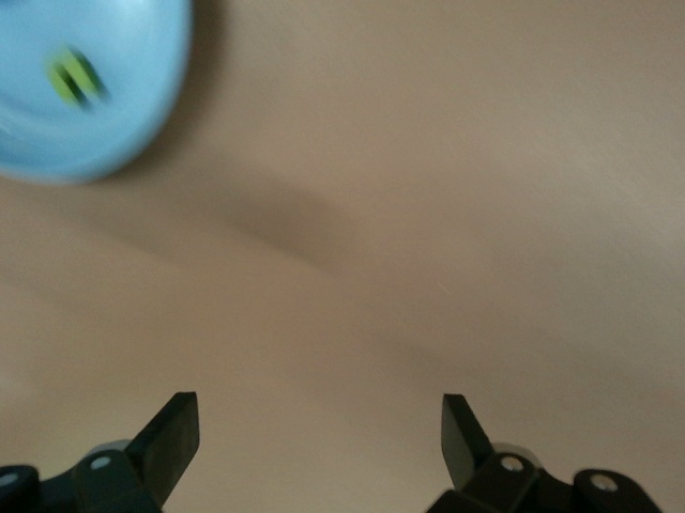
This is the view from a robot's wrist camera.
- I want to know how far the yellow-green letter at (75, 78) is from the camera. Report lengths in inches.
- It's 9.3 inches away.
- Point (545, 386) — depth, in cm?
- That's 28.9 centimetres.
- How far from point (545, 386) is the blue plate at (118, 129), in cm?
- About 32.1 centimetres apart.
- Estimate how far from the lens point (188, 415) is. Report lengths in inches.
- Somewhere near 5.6 inches.
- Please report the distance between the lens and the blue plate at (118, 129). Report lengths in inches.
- 9.3 inches.
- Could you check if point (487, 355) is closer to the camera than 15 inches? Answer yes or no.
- yes
